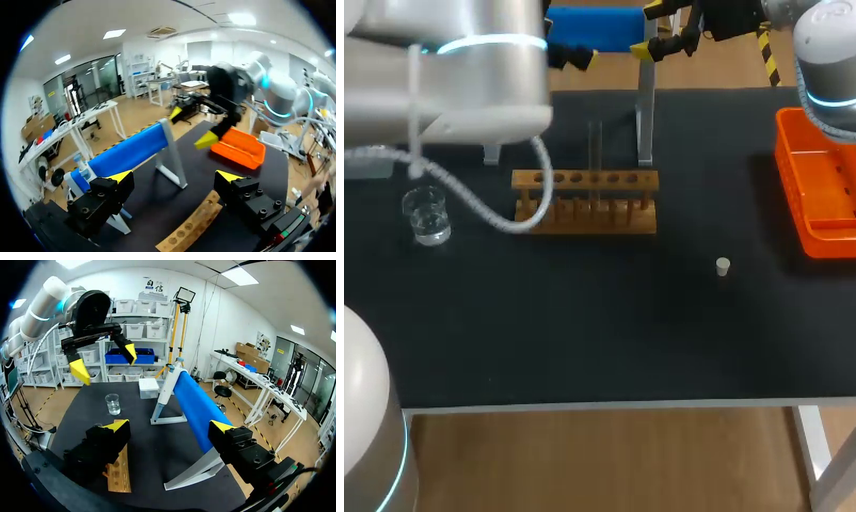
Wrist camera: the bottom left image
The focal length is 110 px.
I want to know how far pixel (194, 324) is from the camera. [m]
Looking through the camera, pixel (194, 324) is about 2.24 meters away.

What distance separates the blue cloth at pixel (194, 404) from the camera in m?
The picture puts the blue cloth at pixel (194, 404) at a depth of 0.21 meters.

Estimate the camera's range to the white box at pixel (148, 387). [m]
The scene depth at the white box at pixel (148, 387) is 0.59 meters.

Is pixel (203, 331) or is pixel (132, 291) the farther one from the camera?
Looking at pixel (203, 331) and pixel (132, 291), the one further back is pixel (203, 331).

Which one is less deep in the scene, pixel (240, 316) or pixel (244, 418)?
Checking pixel (240, 316) against pixel (244, 418), the one with less depth is pixel (244, 418).

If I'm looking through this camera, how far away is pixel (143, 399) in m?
Pixel (143, 399) appears at a camera distance of 0.60 meters.

